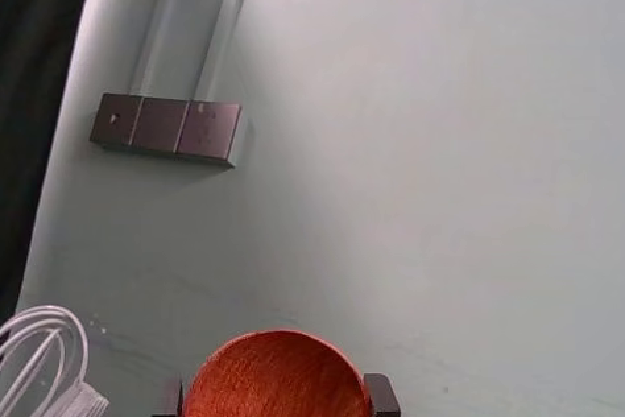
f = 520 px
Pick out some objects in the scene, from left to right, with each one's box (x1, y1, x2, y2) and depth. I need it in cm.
1. dark brown rectangular block: [90, 94, 142, 148]; 85.4 cm
2. dark brown rectangular block: [132, 98, 189, 154]; 81.7 cm
3. dark brown rectangular block: [178, 102, 241, 162]; 77.7 cm

